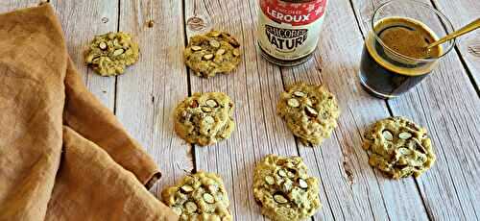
Operator: Planning a pinch grasp: is the almond cookie located at x=398, y=147 narrower than the 13 centimetres finger gap?
Robot: Yes
Operator: Planning a pinch grasp: is the dark coffee drink narrower than the 17 centimetres finger gap?
Robot: Yes
Operator: What's the as-the-crow-flies distance from the almond cookie located at x=398, y=147 to the dark coffee drink located at x=396, y=56? Answer in cm. Spell it out.
Robot: Eight centimetres
